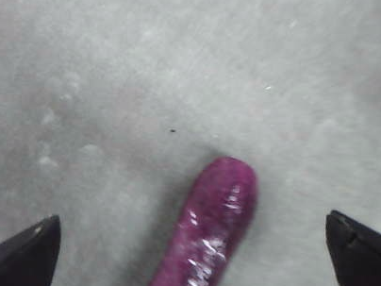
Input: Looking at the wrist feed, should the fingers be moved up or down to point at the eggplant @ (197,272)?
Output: Down.
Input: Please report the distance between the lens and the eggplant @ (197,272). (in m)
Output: It's roughly 0.237 m from the lens.
